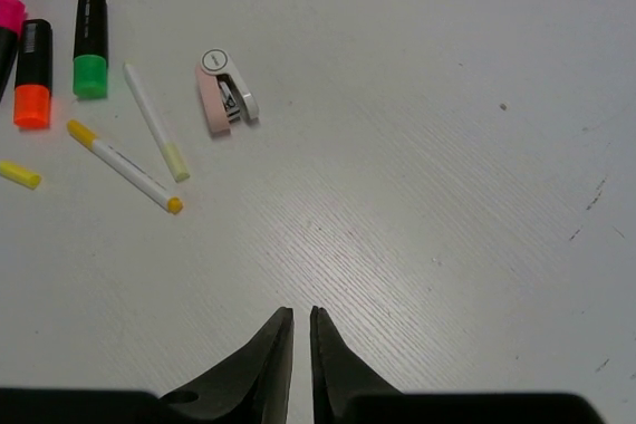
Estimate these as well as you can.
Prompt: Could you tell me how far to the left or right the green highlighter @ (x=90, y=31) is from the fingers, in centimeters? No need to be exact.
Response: 20 left

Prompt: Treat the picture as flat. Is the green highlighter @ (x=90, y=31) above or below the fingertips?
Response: above

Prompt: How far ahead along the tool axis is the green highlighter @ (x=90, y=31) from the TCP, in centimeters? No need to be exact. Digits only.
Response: 32

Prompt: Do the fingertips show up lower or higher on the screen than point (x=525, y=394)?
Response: higher

